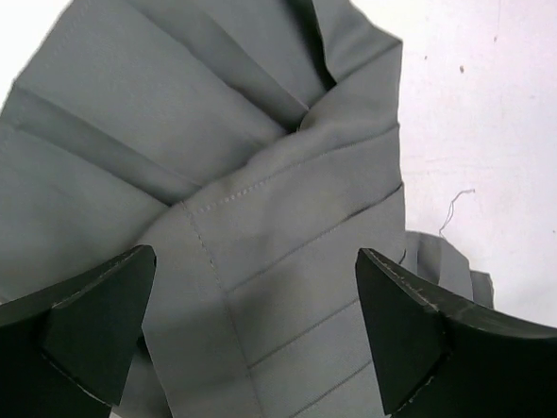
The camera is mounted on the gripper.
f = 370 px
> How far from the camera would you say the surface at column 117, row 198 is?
The surface at column 117, row 198 has a depth from the camera of 194 millimeters.
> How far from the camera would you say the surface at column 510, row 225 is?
The surface at column 510, row 225 has a depth from the camera of 444 millimeters.
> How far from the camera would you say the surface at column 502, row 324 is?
The surface at column 502, row 324 has a depth from the camera of 75 millimeters.
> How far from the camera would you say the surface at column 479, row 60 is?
The surface at column 479, row 60 has a depth from the camera of 413 millimeters.
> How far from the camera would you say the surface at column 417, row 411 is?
The surface at column 417, row 411 has a depth from the camera of 90 millimeters.
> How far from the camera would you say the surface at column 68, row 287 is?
The surface at column 68, row 287 has a depth from the camera of 98 millimeters.
